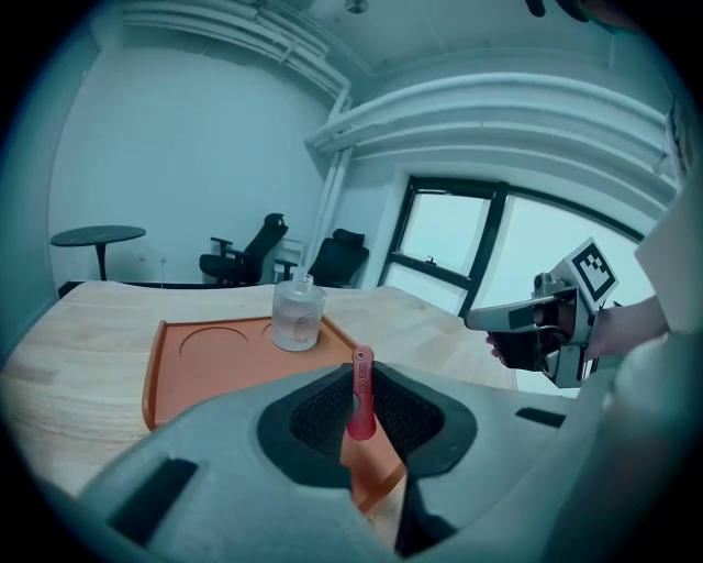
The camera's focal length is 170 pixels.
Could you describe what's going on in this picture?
A gripper is holding a small red item above a wooden table, where a clear container sits on an orange-brown tray. Another gripper with a black-and-white square marker is visible on the right, with a person's arm beside it. In the background there are dark office chairs, a small round table and large windows.
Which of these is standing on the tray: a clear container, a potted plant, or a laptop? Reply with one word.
Container
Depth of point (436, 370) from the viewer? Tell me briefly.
Around 0.34 metres.
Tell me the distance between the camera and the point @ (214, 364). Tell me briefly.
About 0.13 metres.
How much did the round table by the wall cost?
I can't tell the table's price from a photo.
